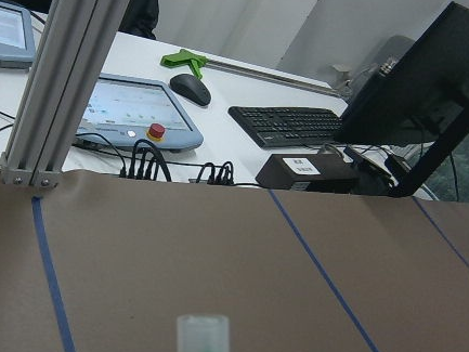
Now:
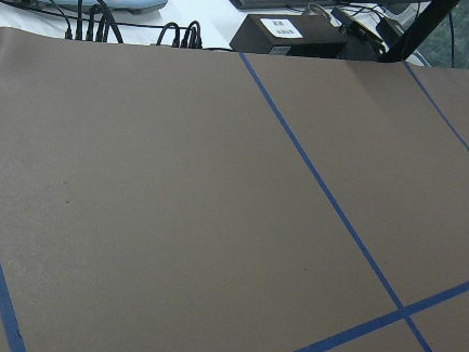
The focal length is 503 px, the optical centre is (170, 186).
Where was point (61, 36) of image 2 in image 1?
[117, 173]
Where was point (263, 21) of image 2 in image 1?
[285, 160]
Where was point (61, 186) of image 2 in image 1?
[126, 304]
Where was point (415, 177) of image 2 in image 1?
[430, 303]
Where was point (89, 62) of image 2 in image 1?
[147, 198]
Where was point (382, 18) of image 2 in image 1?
[390, 155]
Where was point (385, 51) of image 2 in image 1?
[394, 185]
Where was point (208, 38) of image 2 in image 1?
[237, 174]
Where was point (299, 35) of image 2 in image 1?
[317, 172]
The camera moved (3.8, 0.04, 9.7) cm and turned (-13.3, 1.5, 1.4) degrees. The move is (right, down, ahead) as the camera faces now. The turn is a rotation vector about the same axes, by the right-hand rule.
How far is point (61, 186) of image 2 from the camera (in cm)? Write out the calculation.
Same point in image 1: (126, 304)
Lens distortion: small
Without the rotation = (126, 304) rotated by (13.3, -1.5, -1.4) degrees = (115, 186)
Parallax in x = 115 - 61 = 54 px
Pixels from centre = 115 - 170 = -55 px
Depth = (focal length × move right - pixels from centre × move ahead) / parallax = (503 × 3.8 - (-55) × 9.7) / 54 = (1911.4 - (-533.5)) / 54 = 2444.9 / 54 = 45.3 cm
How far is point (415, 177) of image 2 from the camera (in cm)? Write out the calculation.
Same point in image 1: (430, 303)
Lens distortion: small
Without the rotation = (430, 303) rotated by (13.3, -1.5, -1.4) degrees = (409, 178)
Parallax in x = 409 - 415 = -6 px, too small to triangulate
Depth ≈ 71.2 cm
